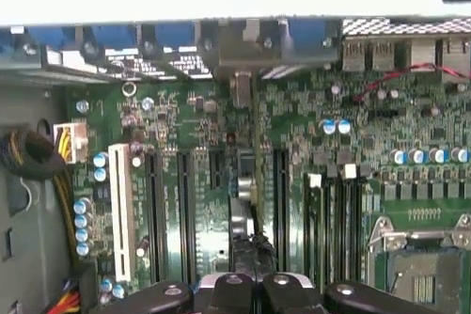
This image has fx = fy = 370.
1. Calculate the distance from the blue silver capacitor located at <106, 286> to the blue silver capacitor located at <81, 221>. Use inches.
About 1.8 inches
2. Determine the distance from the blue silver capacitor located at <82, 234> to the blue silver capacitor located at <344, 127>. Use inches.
About 7.1 inches
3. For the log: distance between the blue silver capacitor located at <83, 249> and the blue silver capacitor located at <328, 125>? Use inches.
About 6.9 inches
